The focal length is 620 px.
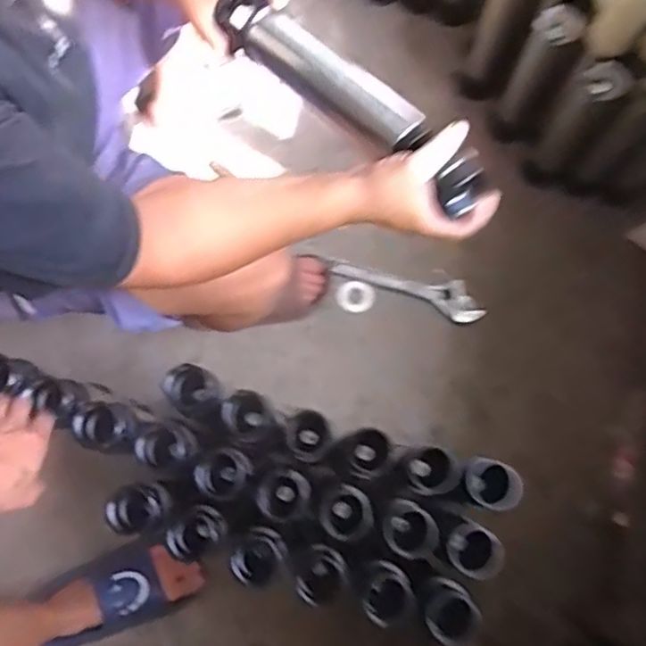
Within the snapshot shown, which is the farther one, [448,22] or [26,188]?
[448,22]

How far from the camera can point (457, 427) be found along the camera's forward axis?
1147mm

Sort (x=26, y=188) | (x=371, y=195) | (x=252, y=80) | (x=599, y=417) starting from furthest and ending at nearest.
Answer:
1. (x=252, y=80)
2. (x=599, y=417)
3. (x=371, y=195)
4. (x=26, y=188)

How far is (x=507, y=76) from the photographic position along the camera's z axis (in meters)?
1.157

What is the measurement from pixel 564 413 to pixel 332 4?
37.64 inches

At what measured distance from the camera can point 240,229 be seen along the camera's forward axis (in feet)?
1.905

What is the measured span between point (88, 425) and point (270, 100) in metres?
0.739

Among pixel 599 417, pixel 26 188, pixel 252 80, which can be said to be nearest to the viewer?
pixel 26 188

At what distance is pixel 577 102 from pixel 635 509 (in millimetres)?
657

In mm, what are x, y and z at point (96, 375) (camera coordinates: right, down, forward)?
(-391, 90, 1074)

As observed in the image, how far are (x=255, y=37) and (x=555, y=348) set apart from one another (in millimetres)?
784

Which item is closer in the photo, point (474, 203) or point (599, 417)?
point (474, 203)

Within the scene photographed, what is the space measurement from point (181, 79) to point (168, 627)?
0.968 m

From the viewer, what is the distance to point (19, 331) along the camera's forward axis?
1.104 m

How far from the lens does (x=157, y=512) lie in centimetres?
72.2

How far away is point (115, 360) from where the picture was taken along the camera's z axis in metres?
1.088

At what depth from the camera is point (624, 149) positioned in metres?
1.033

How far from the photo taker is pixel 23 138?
491 millimetres

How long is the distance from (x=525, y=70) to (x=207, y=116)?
596mm

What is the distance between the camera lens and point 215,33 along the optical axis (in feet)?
2.341

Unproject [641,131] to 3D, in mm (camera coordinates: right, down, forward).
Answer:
(506, -304, 987)

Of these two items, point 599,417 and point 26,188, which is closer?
point 26,188

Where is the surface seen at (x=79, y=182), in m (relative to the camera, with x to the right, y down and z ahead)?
(-0.211, -0.122, 0.540)
